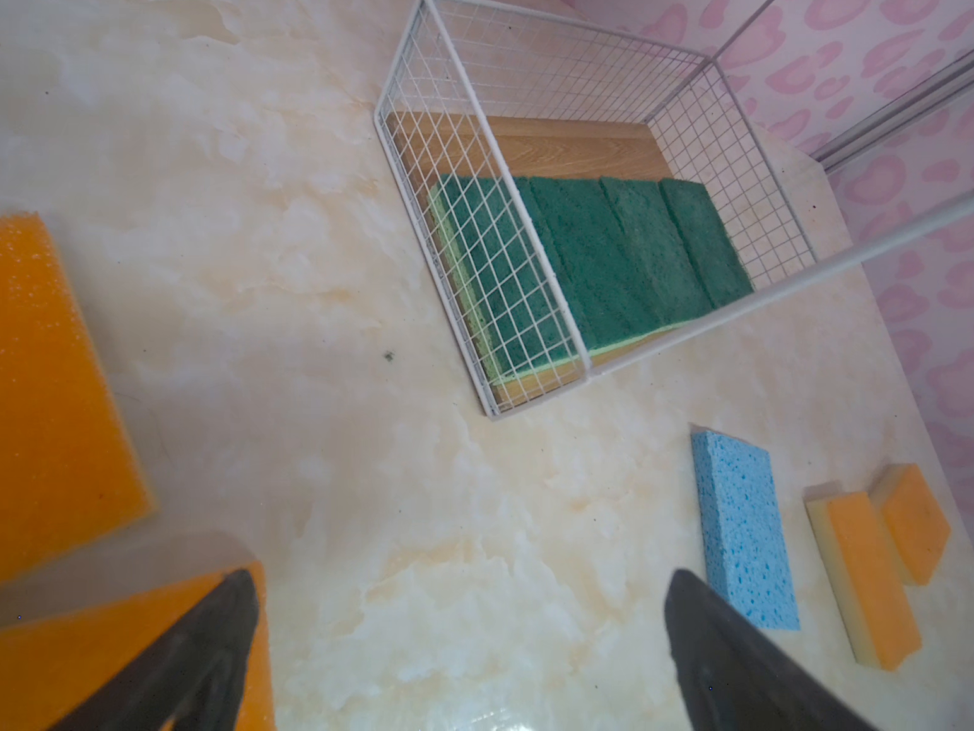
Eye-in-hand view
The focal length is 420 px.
Input: A robot reported the green sponge at (693, 211) as the more distant object compared with the orange sponge at (3, 474). Was that report accurate?
Output: Yes
Input: From the camera's view, to catch the green sponge at (693, 211) before it topples sideways into the orange sponge at (3, 474), put the support on its left or right side?
Output: Left
Input: Suppose a cable pulls the orange sponge at (3, 474) and the green sponge at (693, 211) toward the lens at the same speed. Does the green sponge at (693, 211) arrive first?
Output: No
Input: To set a cup down right next to the green sponge at (693, 211), which side of the image should it go on, right or left?
Output: Right
Input: Scanning the image from left to right, would you reach the blue sponge at (739, 508) before or after the gripper?
Output: After
Input: Would nudging the camera leftward bring the orange sponge at (3, 474) closer to the middle of the view?
Output: Yes
